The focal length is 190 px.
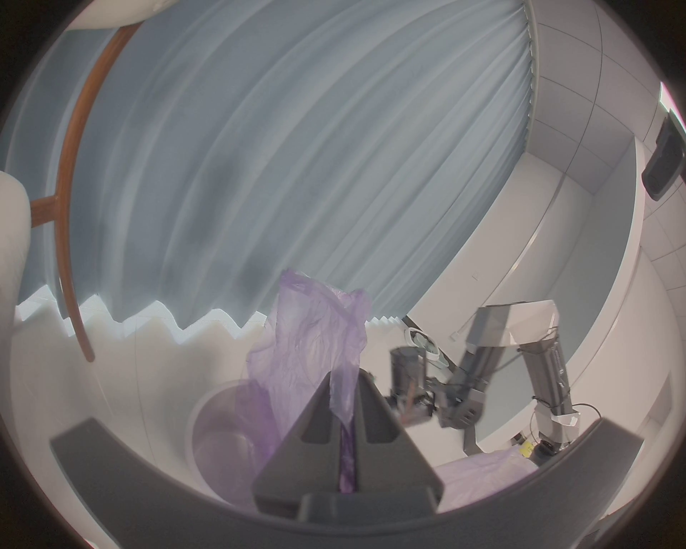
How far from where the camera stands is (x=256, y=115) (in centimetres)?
29.4

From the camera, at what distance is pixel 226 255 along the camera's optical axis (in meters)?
0.457

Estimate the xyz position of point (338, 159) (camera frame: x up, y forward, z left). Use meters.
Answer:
(0.325, 0.468, 0.010)

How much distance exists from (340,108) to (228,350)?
826mm

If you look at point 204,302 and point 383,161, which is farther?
point 383,161

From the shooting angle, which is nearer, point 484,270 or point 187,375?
point 187,375

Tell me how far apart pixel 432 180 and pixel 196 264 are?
3.114 feet

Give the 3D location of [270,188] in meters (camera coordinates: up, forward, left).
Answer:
(0.229, 0.440, 0.188)

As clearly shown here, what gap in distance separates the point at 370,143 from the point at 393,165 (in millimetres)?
180

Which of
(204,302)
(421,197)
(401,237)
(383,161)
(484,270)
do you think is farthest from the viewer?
(484,270)

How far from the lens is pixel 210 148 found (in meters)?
0.308

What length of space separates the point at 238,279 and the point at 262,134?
1.448 ft

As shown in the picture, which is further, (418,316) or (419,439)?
(418,316)

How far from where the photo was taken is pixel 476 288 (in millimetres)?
1727

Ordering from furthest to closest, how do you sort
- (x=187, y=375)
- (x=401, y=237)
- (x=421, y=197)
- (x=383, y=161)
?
(x=401, y=237), (x=421, y=197), (x=383, y=161), (x=187, y=375)

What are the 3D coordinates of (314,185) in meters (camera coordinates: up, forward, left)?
(0.255, 0.490, 0.079)

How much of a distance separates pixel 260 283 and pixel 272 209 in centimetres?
23.5

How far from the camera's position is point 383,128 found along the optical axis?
43.2cm

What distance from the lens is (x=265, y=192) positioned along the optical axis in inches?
16.83

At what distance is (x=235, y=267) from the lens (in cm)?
54.6

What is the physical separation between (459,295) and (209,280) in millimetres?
2154

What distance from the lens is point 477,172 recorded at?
0.968m

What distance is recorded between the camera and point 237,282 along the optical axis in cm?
57.2
